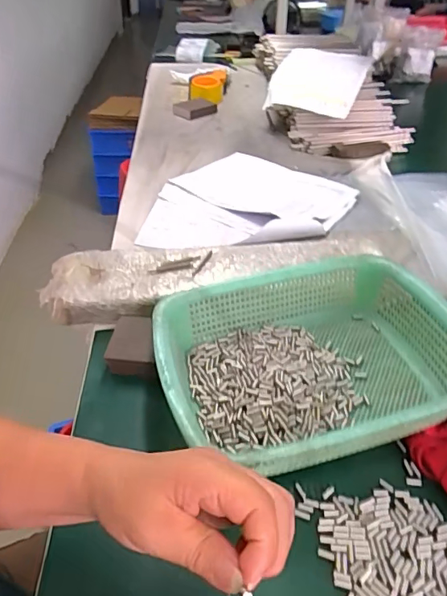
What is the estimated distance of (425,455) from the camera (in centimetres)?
44.2

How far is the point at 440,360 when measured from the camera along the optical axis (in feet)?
1.616

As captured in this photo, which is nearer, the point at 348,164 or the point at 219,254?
the point at 219,254

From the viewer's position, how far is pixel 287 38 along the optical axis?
1.334m

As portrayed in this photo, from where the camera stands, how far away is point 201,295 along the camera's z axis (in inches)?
20.65

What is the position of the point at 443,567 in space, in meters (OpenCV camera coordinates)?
(0.170, 0.207, 0.384)

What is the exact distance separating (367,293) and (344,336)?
0.063 metres

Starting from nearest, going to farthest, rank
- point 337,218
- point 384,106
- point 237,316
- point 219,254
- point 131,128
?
point 237,316, point 219,254, point 337,218, point 384,106, point 131,128

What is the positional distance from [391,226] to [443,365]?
1.133 feet

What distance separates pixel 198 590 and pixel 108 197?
1.923 meters

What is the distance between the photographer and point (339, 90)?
3.493 feet

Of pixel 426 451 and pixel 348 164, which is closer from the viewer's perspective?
pixel 426 451

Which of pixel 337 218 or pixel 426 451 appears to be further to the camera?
pixel 337 218

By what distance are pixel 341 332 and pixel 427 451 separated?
164 millimetres

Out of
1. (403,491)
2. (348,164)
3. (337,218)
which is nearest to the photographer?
(403,491)

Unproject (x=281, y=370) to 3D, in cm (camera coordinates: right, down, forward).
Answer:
(6.1, 7.4, 49.9)

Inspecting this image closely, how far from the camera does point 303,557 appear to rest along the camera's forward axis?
15.25 inches

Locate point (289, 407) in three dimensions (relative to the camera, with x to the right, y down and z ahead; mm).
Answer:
(63, 104, 465)

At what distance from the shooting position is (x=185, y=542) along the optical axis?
273 millimetres

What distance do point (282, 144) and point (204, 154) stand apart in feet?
0.581

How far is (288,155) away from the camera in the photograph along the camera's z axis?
1.005m

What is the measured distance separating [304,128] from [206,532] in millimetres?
960

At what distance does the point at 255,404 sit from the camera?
0.465 m
